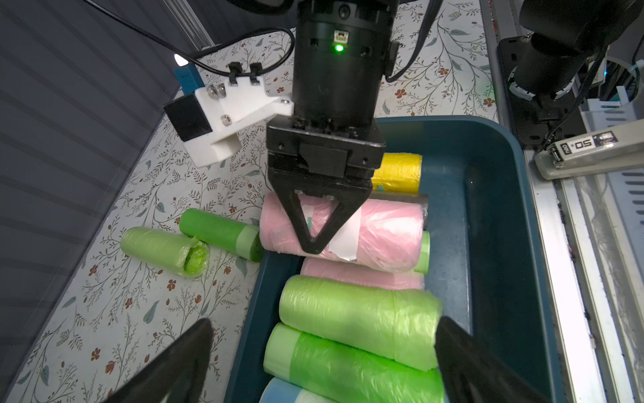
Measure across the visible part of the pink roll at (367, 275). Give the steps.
True size ≈ 12.7 cm
Endpoints: (301, 267), (424, 283)
Apparent size = √((424 − 301)² + (283 − 267)²) = 124 px
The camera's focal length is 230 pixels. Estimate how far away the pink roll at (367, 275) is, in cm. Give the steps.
Distance = focal length × true size ÷ apparent size = 230 × 12.7 ÷ 124 = 23.6 cm
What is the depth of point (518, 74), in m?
0.308
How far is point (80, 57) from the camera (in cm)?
44.4
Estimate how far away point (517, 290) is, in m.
0.194
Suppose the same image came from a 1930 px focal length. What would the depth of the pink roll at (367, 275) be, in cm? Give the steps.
Distance = focal length × true size ÷ apparent size = 1930 × 12.7 ÷ 124 = 197.7 cm
